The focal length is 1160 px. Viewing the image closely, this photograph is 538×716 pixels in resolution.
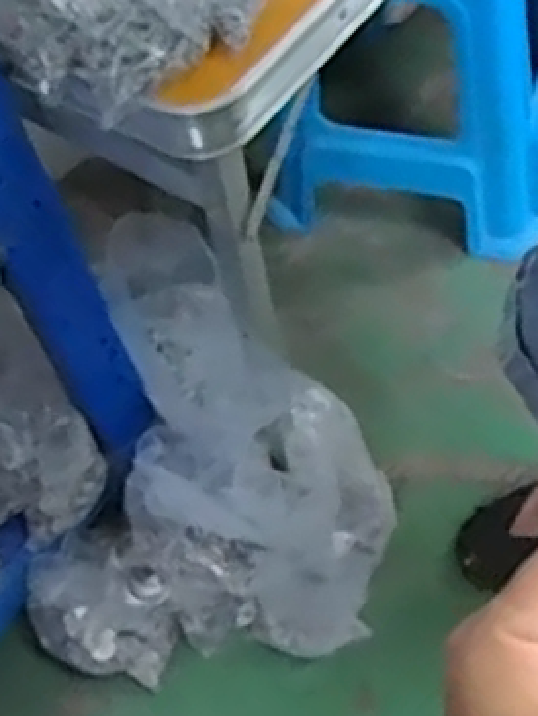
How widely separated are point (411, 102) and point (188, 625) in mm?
891

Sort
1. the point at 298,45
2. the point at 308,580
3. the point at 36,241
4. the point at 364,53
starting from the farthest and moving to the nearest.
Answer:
the point at 364,53 > the point at 308,580 > the point at 36,241 > the point at 298,45

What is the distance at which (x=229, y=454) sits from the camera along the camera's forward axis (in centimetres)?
126.6

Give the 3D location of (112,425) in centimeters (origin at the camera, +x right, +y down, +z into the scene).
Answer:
(-17.0, 7.5, 129.8)

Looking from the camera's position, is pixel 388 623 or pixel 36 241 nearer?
pixel 36 241

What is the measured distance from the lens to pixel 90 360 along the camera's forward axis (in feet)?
4.053

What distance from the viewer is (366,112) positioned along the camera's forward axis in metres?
1.769

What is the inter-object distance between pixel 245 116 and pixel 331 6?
0.119 m

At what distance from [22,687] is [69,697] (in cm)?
5.3

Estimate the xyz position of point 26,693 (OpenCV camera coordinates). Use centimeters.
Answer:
(-27.2, 38.0, 133.8)

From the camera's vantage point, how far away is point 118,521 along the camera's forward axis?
1385mm

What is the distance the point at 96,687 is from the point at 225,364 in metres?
0.405

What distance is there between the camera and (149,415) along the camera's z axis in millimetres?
1313

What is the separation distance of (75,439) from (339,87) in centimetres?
78.9

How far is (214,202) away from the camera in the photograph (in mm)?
974

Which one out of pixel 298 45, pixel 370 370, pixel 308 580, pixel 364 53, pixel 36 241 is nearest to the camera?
pixel 298 45

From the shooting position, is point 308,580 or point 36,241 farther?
point 308,580

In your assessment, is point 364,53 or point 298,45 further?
point 364,53

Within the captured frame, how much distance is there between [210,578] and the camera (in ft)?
4.310

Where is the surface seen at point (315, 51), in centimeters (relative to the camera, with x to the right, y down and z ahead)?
(3.9, -24.6, 93.8)

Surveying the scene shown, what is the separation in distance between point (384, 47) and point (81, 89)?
1.044 m

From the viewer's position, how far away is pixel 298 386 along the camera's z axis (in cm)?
135.1

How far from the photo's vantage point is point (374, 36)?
6.051 feet
